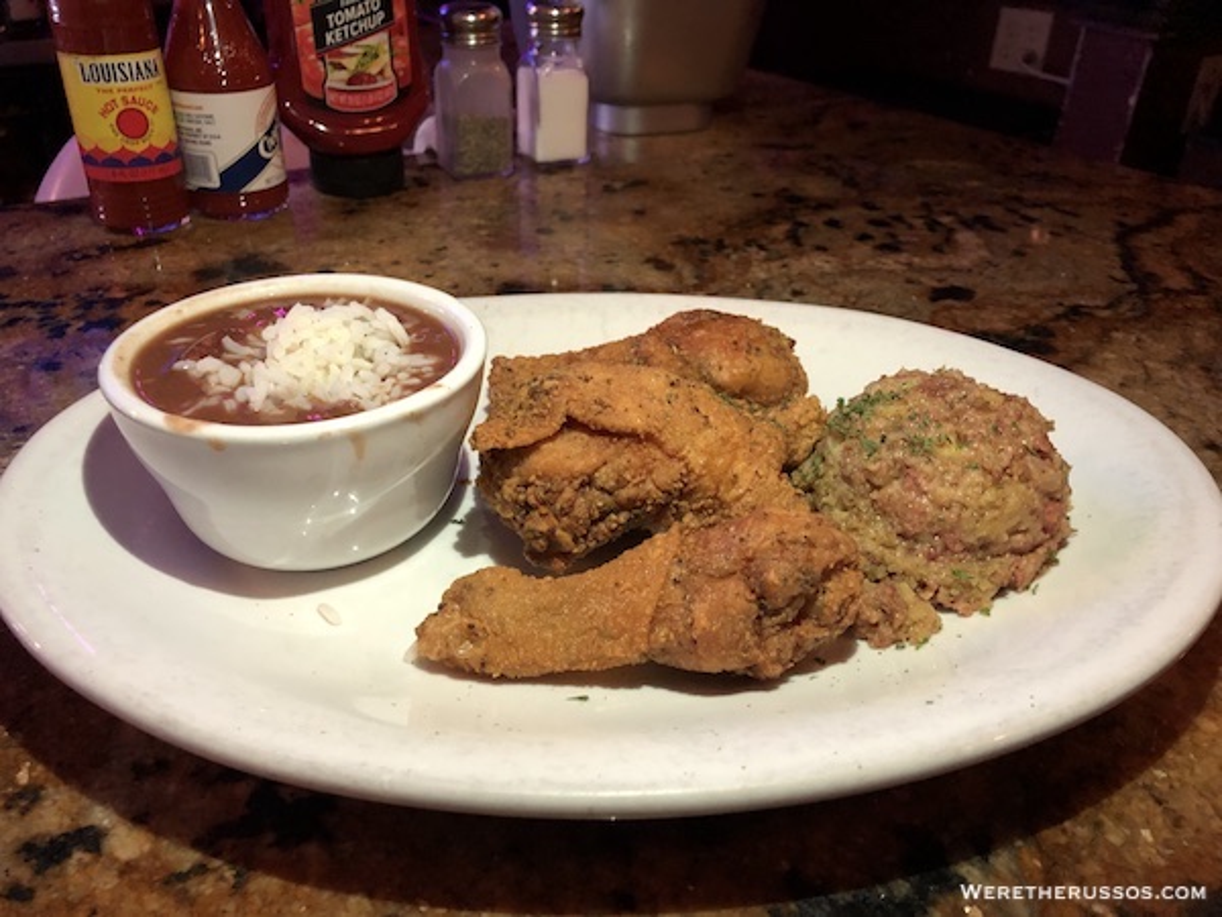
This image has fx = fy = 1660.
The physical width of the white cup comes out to 0.091 meters.
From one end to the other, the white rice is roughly 0.073 meters.
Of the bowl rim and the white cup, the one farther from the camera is the bowl rim.
